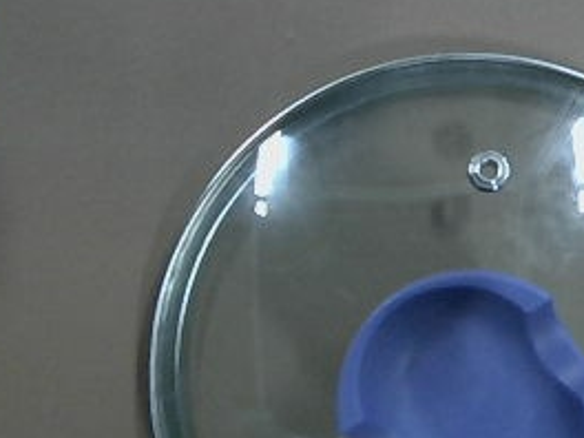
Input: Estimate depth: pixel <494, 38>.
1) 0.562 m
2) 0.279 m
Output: 2
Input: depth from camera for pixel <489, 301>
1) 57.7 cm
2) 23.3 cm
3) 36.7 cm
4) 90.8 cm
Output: 2
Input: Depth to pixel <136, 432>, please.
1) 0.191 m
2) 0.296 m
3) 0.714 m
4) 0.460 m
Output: 2
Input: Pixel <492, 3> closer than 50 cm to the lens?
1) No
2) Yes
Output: 2
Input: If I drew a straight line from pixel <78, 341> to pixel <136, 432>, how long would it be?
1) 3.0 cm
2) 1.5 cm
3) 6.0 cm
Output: 1
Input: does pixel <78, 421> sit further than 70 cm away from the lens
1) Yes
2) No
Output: 2
